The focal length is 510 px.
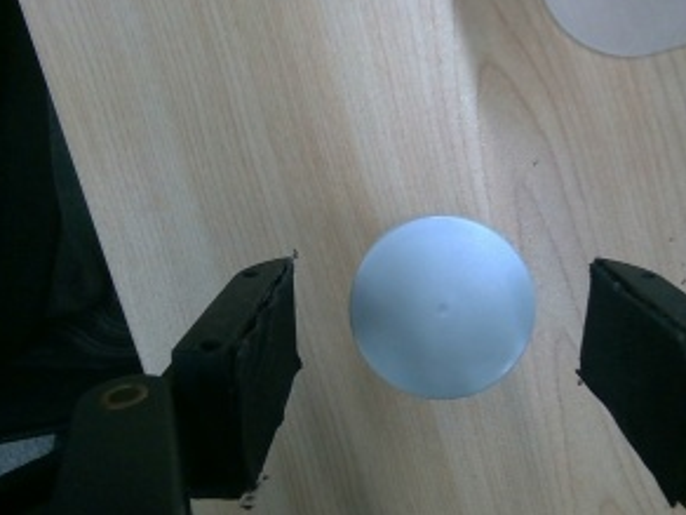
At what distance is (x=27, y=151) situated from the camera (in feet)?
0.799

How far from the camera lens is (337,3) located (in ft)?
0.516

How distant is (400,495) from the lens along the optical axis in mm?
166

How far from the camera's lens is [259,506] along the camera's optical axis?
17.2 cm

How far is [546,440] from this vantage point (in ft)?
0.526

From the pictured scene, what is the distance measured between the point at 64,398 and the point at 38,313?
7.1 cm

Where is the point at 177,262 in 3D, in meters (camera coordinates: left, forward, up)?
(0.052, 0.169, -0.002)

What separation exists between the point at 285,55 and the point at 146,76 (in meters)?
0.044

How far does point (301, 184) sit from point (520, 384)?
9.5 cm

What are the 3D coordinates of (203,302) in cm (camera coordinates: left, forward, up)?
(4.4, 16.9, -1.4)

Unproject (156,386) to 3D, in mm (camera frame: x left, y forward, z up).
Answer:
(25, 71, -17)

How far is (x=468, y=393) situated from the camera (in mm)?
108

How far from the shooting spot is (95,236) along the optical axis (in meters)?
0.263

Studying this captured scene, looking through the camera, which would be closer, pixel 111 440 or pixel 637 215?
pixel 111 440

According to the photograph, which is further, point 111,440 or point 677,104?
point 677,104

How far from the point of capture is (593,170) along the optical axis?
0.153 meters

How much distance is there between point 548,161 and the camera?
0.154m

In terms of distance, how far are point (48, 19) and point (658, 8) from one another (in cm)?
18.8

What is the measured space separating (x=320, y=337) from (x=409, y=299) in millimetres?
64

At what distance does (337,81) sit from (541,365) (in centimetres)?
11.1

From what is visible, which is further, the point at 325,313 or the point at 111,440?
the point at 325,313
